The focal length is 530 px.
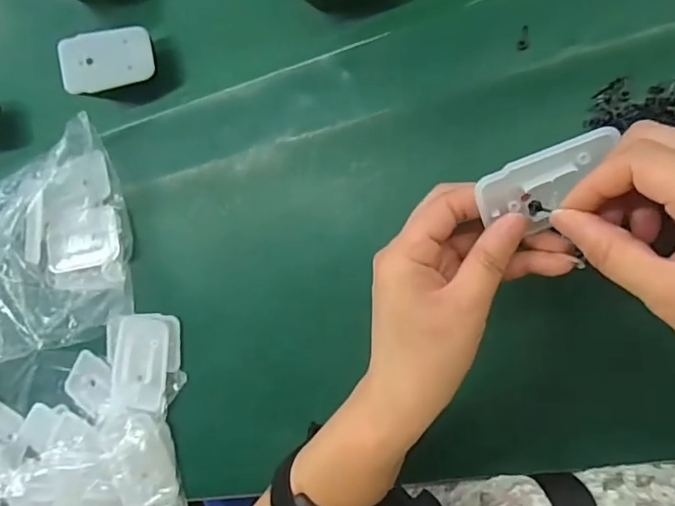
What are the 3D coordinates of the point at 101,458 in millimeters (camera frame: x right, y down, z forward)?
(-174, 152, 404)

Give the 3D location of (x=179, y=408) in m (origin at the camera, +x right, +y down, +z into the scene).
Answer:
(-0.121, 0.119, 0.416)

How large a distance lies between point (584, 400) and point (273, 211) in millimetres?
245

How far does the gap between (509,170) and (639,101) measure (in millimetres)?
128

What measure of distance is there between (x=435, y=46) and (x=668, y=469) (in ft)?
0.996

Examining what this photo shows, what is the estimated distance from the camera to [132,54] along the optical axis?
0.399 m

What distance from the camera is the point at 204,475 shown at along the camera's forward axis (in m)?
0.416

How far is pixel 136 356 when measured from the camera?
0.416 m

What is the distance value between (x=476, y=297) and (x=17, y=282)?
0.397m

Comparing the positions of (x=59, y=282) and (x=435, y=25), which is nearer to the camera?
(x=435, y=25)

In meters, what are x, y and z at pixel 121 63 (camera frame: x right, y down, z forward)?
(-0.158, -0.139, 0.399)

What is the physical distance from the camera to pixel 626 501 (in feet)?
0.946

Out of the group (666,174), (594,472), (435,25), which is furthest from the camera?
(435,25)

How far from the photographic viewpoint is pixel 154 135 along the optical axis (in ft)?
1.414

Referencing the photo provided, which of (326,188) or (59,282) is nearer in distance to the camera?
(326,188)

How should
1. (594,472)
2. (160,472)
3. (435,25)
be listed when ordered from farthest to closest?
1. (160,472)
2. (435,25)
3. (594,472)

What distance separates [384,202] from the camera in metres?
0.363

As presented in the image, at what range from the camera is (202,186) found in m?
0.400

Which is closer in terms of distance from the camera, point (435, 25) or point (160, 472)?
point (435, 25)

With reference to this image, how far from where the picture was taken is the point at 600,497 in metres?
0.294

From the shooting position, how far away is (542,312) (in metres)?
0.325

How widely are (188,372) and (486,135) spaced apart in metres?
0.284

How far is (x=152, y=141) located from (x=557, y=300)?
32.8 cm
